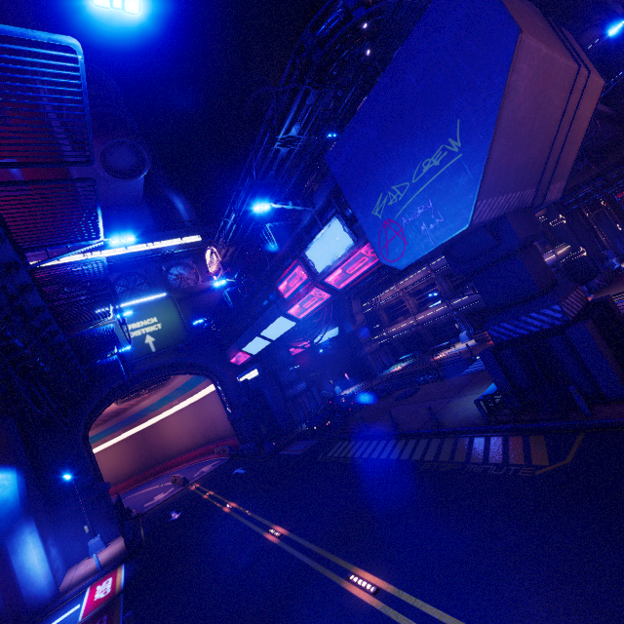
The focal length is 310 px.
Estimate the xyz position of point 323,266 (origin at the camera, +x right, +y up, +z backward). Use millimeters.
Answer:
(588, 2377, -16359)

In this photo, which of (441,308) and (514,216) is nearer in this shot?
(514,216)

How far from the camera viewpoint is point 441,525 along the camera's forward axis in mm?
9109

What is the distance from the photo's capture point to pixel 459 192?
10.1 meters

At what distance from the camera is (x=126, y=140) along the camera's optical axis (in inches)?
1240

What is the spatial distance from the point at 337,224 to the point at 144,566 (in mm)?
20514

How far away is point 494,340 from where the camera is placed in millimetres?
13602

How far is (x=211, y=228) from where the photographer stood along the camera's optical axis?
42562mm

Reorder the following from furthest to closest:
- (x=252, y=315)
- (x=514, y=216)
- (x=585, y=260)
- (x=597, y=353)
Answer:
(x=585, y=260) → (x=252, y=315) → (x=514, y=216) → (x=597, y=353)

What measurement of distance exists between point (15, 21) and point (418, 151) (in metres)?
56.3

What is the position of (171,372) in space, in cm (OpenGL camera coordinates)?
(-1504, -651, -3331)

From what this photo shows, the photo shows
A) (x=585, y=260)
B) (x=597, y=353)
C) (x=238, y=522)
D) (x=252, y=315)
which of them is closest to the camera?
(x=597, y=353)

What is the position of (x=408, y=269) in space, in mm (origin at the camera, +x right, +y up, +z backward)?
(11370, 5021, -36938)

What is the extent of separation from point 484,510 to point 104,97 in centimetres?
4528

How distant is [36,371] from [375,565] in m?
16.9

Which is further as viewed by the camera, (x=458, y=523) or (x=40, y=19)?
(x=40, y=19)

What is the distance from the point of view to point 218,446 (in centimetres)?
4181

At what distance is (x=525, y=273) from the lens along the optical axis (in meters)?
12.2

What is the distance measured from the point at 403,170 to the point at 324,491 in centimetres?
1454

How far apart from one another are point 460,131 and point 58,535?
114 ft

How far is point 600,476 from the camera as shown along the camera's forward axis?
8055 millimetres

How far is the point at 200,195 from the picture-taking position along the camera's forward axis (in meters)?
57.5
